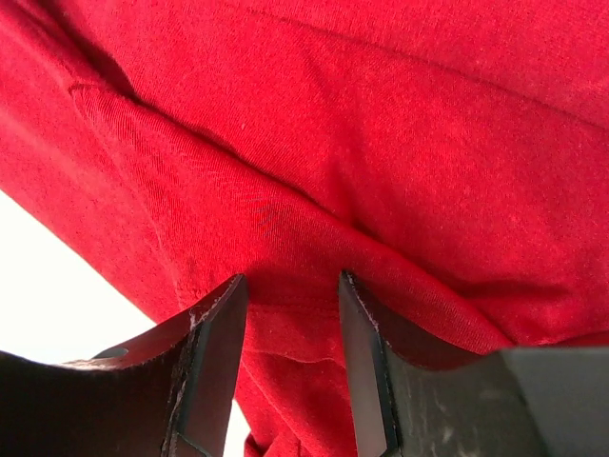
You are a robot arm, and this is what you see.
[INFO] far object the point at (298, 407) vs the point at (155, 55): The point at (298, 407).
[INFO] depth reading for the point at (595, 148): 11 cm.
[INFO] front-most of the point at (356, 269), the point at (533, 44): The point at (533, 44).
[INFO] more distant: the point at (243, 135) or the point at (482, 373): The point at (243, 135).
